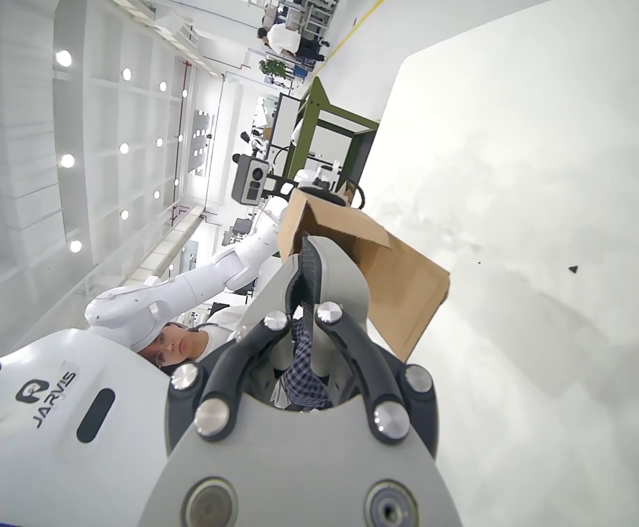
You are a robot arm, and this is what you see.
(1) Point (142, 271) closer than 40 ft to the lens?
Solution: yes
(2) Point (71, 185) or point (113, 196), which one's closer?
Solution: point (71, 185)
(3) In this picture, how far from the camera is point (360, 16)?
Solution: ~8.1 ft
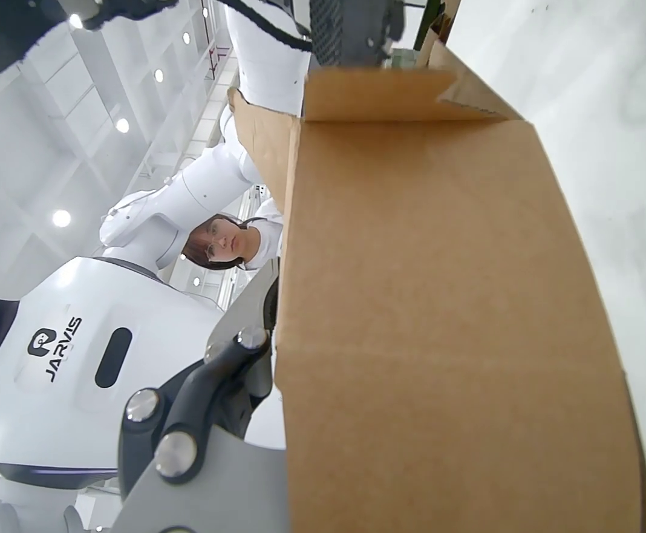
(4) The wall @ (605, 134) closer than 2 ft to the lens?
Solution: yes
(5) Point (367, 348) or point (525, 5), which one's closer?
Solution: point (367, 348)
(6) In this picture, how far from the camera is point (112, 91)?
Solution: ~12.6 ft
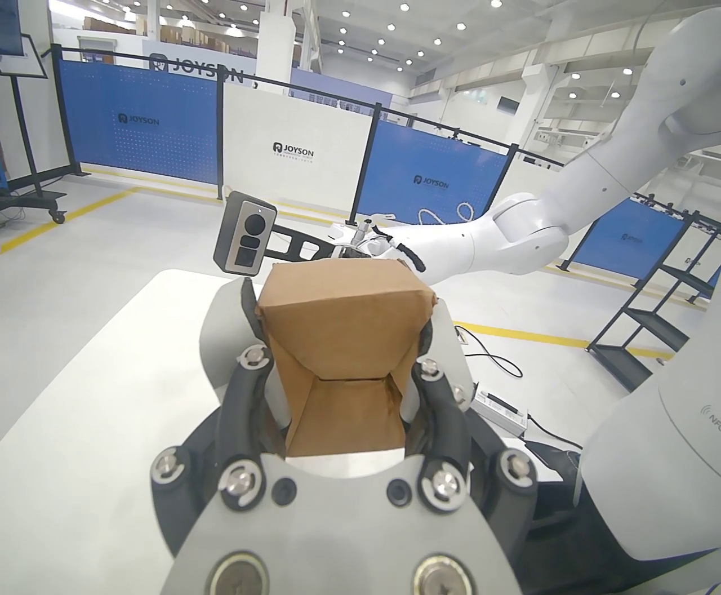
(7) Point (192, 223) closer than 20 ft to the lens?
Solution: yes
(8) The carton @ (343, 332) or point (143, 371), which one's closer?
Solution: the carton @ (343, 332)
(9) In this picture, how far from the camera is point (466, 463)?
Solution: ~0.2 ft
